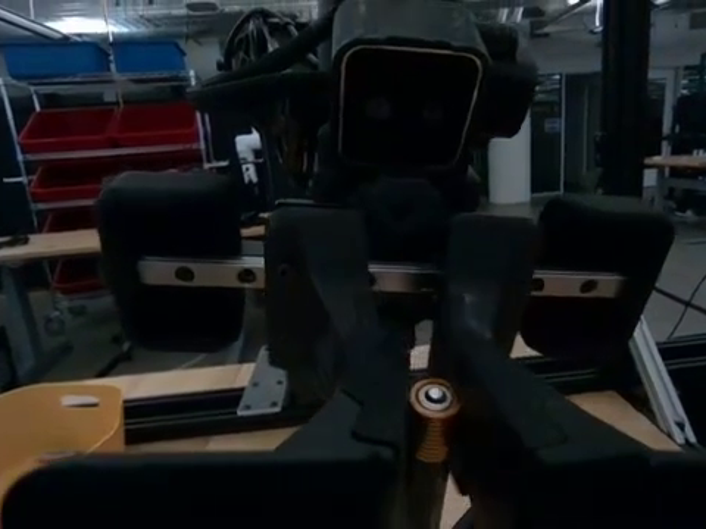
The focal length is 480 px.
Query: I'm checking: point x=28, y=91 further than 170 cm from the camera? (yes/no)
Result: yes
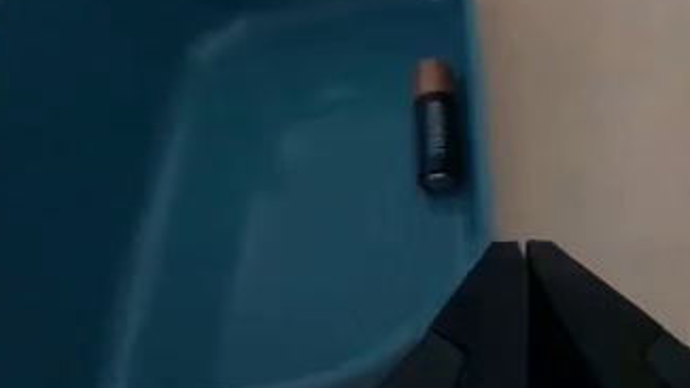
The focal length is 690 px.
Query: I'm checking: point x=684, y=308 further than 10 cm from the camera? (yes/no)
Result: yes
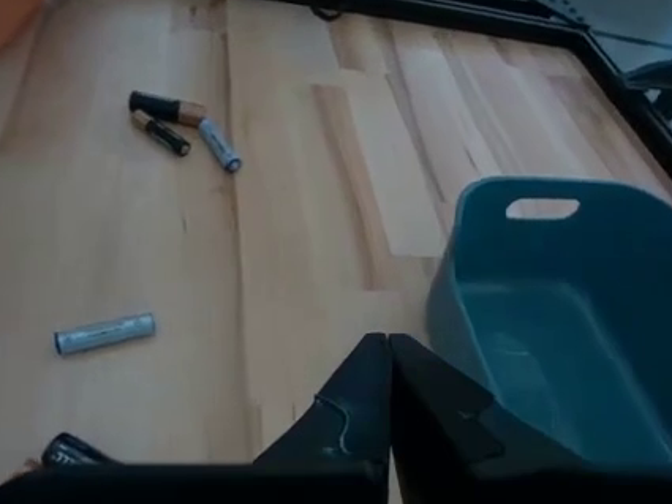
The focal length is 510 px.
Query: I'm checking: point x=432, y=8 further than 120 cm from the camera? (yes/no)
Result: no
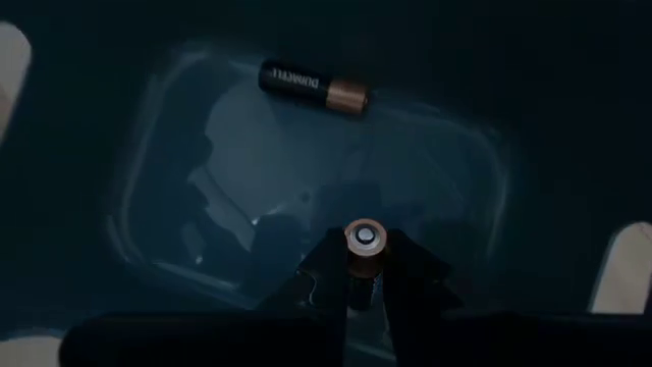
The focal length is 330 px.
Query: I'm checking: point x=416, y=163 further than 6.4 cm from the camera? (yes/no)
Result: yes
